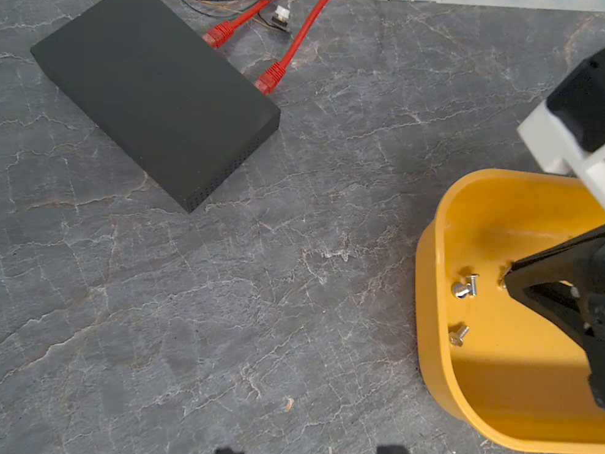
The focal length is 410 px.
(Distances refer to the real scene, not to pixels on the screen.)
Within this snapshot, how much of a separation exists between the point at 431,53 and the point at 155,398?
360 mm

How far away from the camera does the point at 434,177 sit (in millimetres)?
348

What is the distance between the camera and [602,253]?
0.650 ft

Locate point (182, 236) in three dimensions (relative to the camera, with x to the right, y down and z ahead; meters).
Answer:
(-0.087, 0.007, 0.299)

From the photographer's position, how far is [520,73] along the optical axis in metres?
0.402

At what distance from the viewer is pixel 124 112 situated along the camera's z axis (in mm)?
295

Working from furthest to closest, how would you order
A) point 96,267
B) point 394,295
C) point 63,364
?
point 394,295, point 96,267, point 63,364

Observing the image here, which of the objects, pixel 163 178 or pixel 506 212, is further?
pixel 506 212

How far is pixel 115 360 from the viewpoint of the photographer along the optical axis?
0.265m

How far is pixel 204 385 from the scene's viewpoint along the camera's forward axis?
269 mm

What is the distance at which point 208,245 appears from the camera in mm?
300

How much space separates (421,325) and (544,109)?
0.475 ft

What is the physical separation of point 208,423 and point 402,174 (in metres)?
0.231

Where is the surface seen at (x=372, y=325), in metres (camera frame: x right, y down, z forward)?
(0.051, 0.068, 0.299)

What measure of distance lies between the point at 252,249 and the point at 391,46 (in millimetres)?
226

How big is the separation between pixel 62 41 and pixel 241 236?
0.187 m

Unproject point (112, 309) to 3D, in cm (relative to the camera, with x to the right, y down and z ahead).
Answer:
(-12.8, 5.3, 27.5)

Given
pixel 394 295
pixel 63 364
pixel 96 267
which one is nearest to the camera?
pixel 63 364

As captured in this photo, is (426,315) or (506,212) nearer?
(426,315)

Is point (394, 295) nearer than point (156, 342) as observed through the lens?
No

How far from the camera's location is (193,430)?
25.9 centimetres

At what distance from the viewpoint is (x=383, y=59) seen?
1.250 feet

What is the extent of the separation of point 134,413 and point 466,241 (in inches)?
10.54
